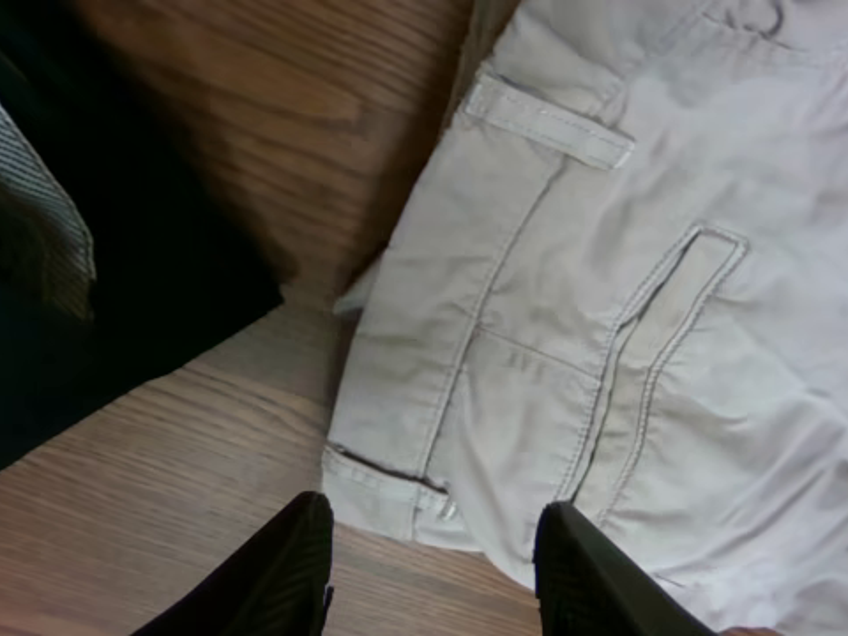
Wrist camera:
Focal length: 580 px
Does the beige garment at x=677, y=341 come before or after the image centre in a right-to-left scan? before
If you covered the half of the photo that doesn't show the part of the beige garment at x=677, y=341, which half would stay visible, left or right? right
